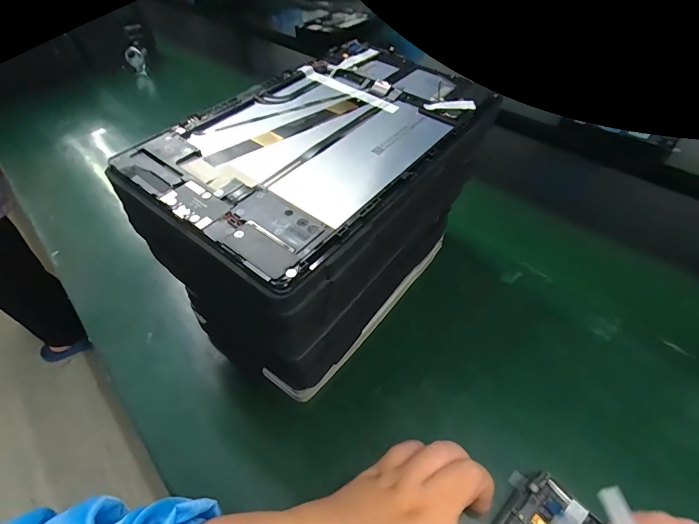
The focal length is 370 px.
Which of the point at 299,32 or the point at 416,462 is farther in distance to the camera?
the point at 299,32

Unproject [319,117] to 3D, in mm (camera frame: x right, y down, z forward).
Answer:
(-21, -101, 259)

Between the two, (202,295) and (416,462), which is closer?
(416,462)

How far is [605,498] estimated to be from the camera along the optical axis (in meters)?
0.188

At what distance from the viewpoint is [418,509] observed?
21.1cm

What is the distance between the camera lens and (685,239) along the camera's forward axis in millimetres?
521

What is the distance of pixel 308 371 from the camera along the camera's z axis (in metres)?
0.289

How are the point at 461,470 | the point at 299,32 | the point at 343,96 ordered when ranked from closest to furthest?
the point at 461,470
the point at 343,96
the point at 299,32

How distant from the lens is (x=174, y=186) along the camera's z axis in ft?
0.662

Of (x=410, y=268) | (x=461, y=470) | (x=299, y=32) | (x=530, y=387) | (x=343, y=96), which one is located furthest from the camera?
(x=299, y=32)

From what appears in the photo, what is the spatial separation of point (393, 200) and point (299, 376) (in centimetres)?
16.2

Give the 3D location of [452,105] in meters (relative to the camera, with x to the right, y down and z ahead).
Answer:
(0.074, -0.113, 0.265)

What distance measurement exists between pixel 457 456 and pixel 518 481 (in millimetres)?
60

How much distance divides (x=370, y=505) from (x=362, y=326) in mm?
134

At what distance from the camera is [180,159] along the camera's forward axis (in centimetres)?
21.7

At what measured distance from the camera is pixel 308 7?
1433 millimetres

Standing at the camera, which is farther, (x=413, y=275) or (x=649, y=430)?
(x=413, y=275)

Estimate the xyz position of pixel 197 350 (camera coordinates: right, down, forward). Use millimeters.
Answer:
(-142, 82, 343)

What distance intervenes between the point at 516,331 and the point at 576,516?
0.486 feet

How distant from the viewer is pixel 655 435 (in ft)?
0.924

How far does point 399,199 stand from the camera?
0.688ft

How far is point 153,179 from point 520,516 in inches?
11.97

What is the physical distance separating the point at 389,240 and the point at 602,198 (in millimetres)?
500
